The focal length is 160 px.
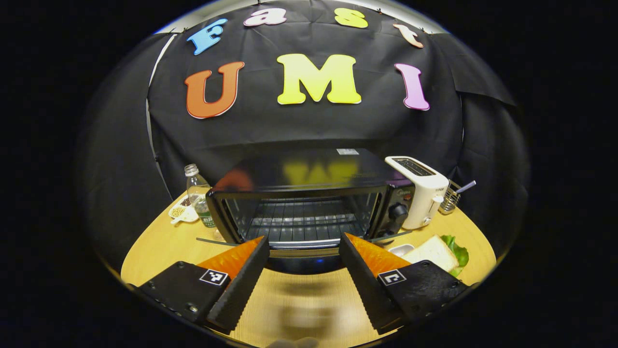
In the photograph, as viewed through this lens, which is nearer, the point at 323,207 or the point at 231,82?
the point at 323,207

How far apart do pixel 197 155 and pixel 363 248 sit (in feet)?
2.410

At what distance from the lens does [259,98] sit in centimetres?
50.1

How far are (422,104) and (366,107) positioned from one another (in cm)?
32.4

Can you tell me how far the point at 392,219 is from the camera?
21.5cm

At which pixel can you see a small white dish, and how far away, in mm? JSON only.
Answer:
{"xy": [401, 249], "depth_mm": 230}

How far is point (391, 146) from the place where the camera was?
23.39 inches

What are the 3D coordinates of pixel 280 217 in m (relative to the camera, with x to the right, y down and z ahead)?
(-0.061, 0.102, 0.335)

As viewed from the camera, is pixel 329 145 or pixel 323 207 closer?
pixel 323 207

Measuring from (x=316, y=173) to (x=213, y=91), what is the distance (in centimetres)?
61.7

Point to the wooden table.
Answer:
[159, 246]

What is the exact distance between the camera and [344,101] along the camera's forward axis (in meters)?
0.519

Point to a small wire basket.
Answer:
(452,198)

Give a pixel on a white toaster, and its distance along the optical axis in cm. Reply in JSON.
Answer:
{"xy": [420, 193], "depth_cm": 25.8}

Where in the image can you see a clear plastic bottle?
(199,198)

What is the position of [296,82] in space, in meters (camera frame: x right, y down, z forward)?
(-0.042, -0.412, 0.483)

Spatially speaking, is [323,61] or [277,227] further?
[323,61]

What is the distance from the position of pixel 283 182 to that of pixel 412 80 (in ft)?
2.583

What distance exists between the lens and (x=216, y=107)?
1.621 feet

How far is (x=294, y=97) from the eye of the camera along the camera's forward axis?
0.510m

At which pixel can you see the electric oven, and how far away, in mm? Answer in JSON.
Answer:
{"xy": [309, 203], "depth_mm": 386}

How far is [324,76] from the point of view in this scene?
0.477m

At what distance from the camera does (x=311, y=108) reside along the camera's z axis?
0.531 m
